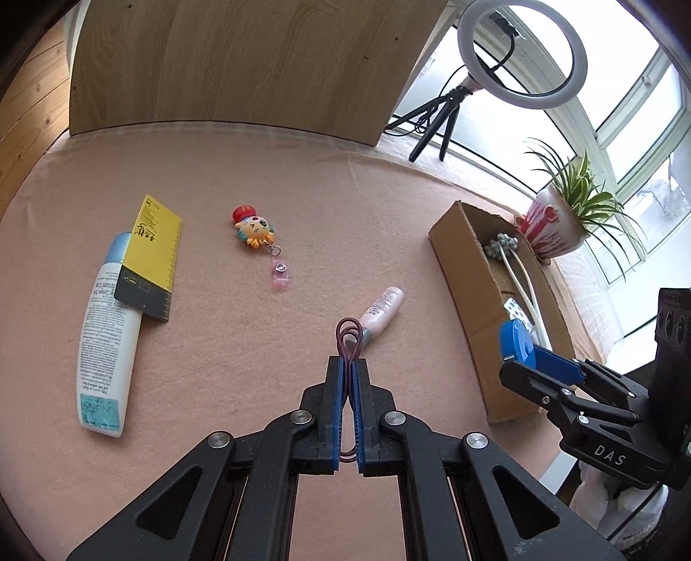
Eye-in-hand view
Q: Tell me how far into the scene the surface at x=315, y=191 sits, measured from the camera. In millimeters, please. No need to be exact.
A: 287 millimetres
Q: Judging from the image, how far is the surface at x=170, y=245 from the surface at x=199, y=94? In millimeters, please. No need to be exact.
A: 260 millimetres
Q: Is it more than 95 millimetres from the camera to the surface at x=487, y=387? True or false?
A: true
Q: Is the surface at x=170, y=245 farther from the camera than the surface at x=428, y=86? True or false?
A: false
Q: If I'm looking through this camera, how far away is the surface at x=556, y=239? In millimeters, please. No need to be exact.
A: 426 millimetres
